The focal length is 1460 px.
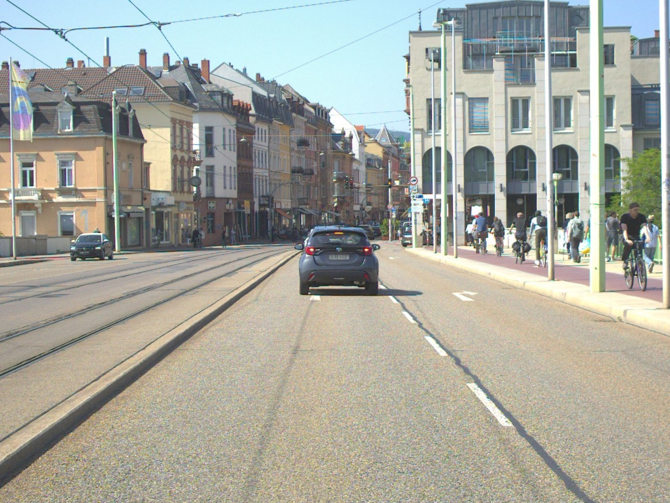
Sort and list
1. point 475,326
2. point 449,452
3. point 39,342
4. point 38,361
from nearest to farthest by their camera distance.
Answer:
1. point 449,452
2. point 38,361
3. point 39,342
4. point 475,326

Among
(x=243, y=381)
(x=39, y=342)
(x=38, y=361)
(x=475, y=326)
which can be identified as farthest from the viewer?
(x=475, y=326)

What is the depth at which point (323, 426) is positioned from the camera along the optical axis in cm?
1094

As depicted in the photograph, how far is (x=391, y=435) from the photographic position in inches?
416

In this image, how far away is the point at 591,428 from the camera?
10896 mm

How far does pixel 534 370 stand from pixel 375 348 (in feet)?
10.0

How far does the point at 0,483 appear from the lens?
27.1 ft

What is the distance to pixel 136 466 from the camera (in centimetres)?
921

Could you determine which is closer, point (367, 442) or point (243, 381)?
point (367, 442)

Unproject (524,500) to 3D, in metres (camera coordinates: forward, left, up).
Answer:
(8.00, -1.04, -1.35)

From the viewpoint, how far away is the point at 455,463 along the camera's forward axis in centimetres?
931

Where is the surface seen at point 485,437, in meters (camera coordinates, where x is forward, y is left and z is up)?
(10.53, -1.08, -1.33)

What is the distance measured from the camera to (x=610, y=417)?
11.5 metres

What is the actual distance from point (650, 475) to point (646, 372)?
6.36 m

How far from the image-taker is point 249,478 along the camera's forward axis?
8.67 m

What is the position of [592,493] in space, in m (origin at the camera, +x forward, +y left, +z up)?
(8.23, -1.45, -1.35)

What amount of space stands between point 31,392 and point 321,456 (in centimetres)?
386

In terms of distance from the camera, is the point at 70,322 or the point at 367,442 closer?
the point at 367,442

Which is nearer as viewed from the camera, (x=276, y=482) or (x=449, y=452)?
(x=276, y=482)

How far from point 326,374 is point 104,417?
12.1 feet

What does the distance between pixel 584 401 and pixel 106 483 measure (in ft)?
17.2

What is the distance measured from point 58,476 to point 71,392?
11.9 feet

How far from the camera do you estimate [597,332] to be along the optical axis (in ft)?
67.6
